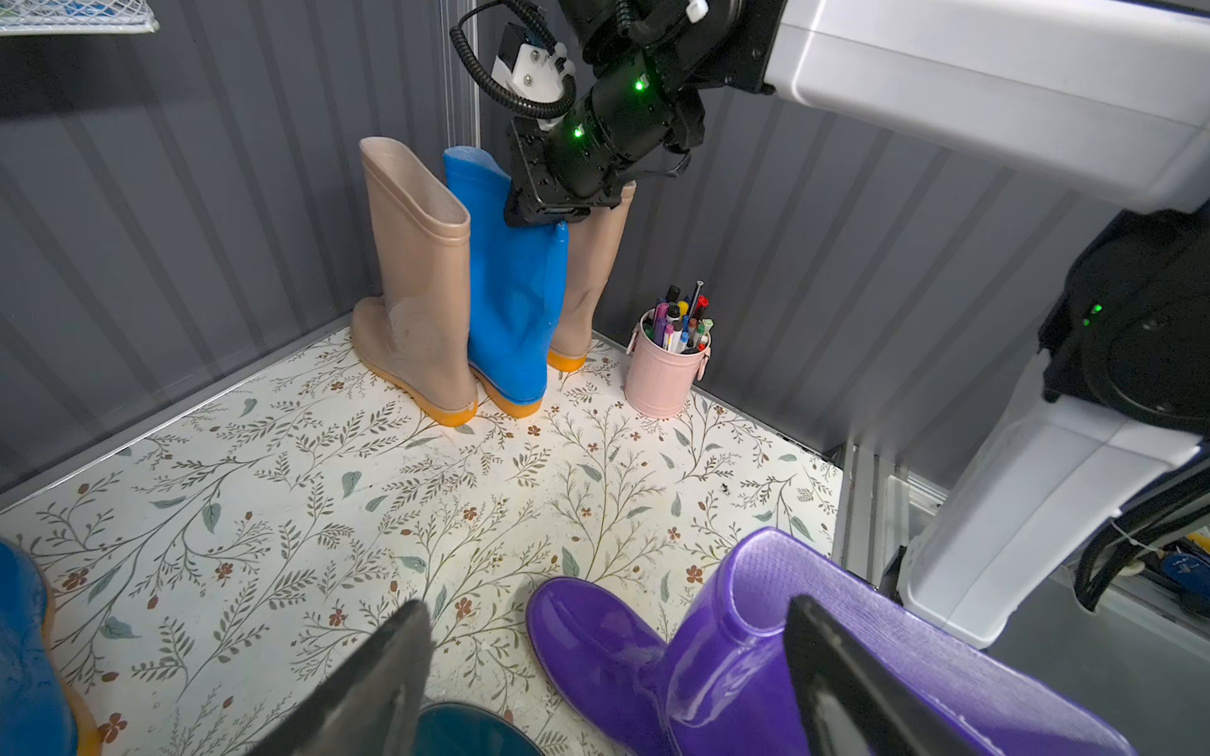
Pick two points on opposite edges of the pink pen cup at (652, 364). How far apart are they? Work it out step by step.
Actual size ≈ 9.9 cm
Edges: (627, 349), (691, 388)
Apparent size = √((691 − 627)² + (388 − 349)²) = 75 px
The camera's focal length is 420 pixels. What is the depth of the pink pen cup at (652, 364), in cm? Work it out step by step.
Depth = focal length × actual size ÷ apparent size = 420 × 9.9 ÷ 75 = 55.4 cm
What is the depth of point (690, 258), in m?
0.613
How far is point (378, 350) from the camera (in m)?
0.544
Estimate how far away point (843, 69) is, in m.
0.207
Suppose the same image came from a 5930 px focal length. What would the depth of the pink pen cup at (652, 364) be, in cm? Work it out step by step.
Depth = focal length × actual size ÷ apparent size = 5930 × 9.9 ÷ 75 = 782.8 cm
